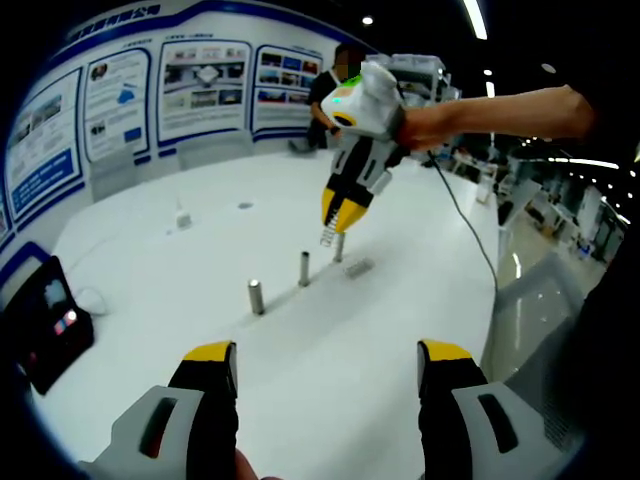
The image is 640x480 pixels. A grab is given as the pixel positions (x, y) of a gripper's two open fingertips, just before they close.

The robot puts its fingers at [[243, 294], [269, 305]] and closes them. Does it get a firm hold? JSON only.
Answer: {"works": true}

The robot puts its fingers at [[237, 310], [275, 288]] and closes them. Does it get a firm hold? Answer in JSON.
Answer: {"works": true}

